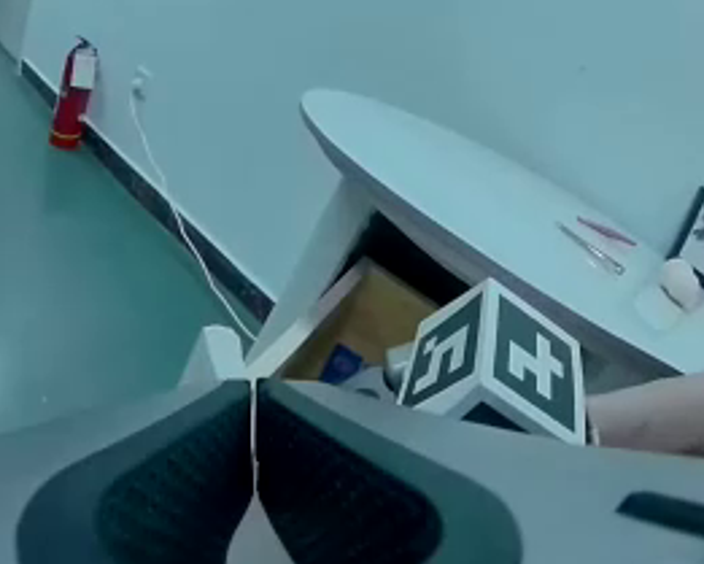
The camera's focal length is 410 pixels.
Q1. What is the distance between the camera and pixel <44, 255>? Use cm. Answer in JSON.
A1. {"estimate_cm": 101.2}

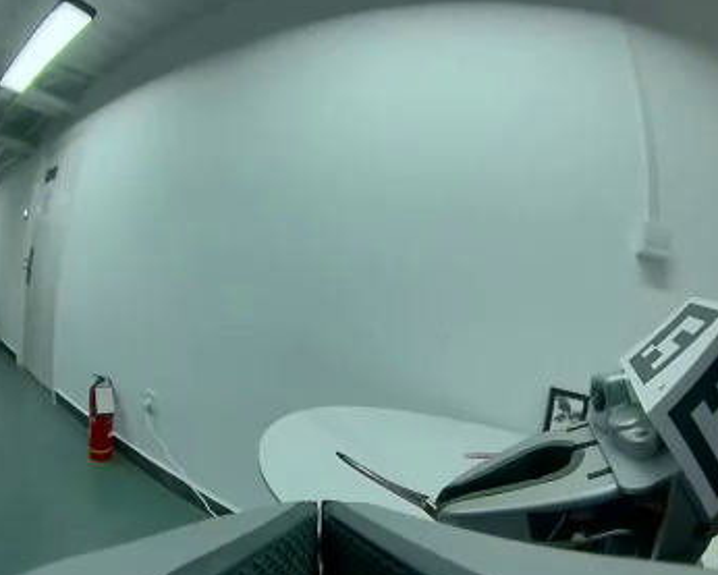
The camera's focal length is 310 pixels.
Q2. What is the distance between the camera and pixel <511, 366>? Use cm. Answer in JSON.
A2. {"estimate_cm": 82.7}

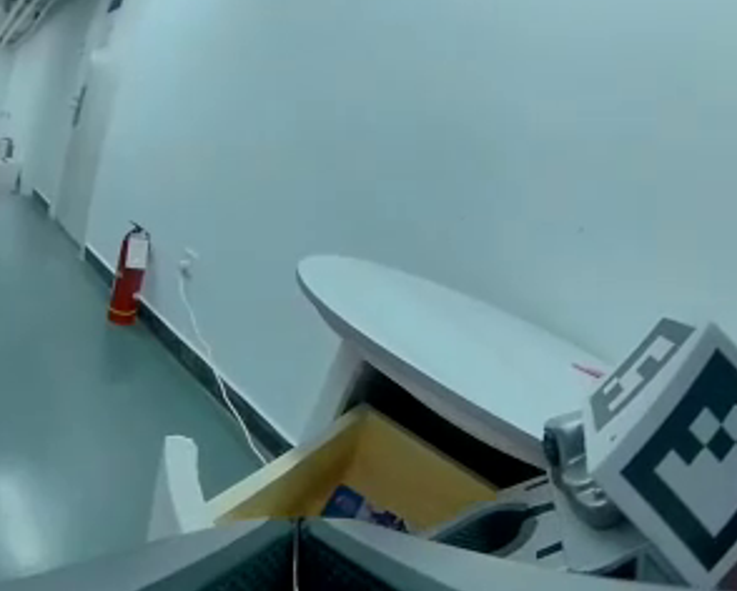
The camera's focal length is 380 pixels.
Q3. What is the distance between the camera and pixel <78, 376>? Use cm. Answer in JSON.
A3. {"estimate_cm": 114.5}

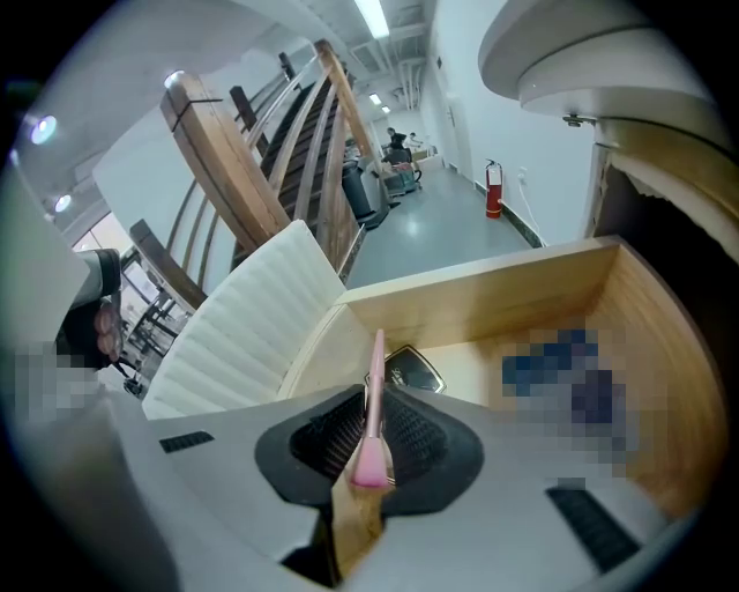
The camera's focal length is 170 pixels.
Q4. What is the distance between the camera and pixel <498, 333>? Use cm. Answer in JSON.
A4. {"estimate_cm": 16.3}

